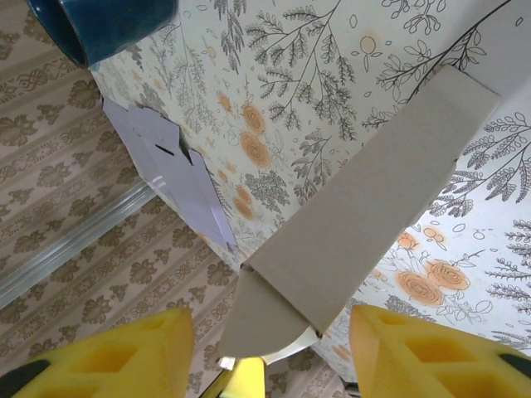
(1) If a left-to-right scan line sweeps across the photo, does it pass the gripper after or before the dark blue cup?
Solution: after
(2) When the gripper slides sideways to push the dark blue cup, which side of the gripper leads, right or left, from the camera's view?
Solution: left
